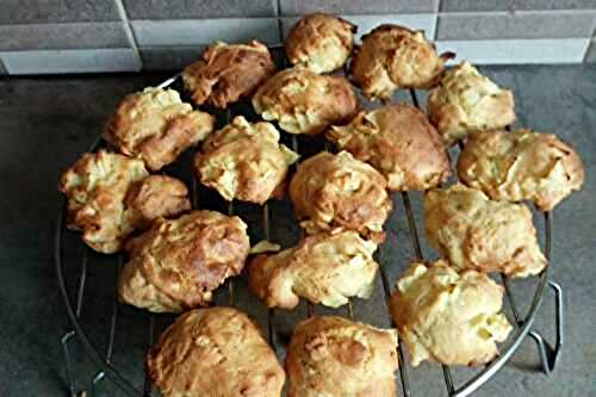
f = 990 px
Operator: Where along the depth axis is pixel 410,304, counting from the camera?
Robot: 0.594 m, roughly.
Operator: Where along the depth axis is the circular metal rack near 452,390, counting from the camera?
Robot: 0.589 m, roughly.
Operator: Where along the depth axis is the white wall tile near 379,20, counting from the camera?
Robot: 0.772 m, roughly.
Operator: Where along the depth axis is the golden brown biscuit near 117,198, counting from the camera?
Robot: 0.647 m, roughly.
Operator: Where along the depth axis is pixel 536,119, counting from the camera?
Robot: 0.782 m, roughly.
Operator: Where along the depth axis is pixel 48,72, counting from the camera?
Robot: 0.836 m, roughly.
